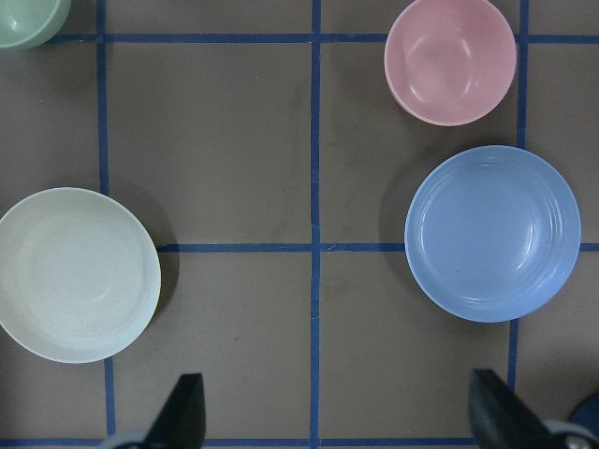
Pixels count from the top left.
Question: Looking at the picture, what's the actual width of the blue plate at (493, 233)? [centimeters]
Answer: 19.7 cm

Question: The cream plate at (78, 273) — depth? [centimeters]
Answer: 50.8 cm

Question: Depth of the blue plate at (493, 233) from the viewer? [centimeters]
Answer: 51.1 cm

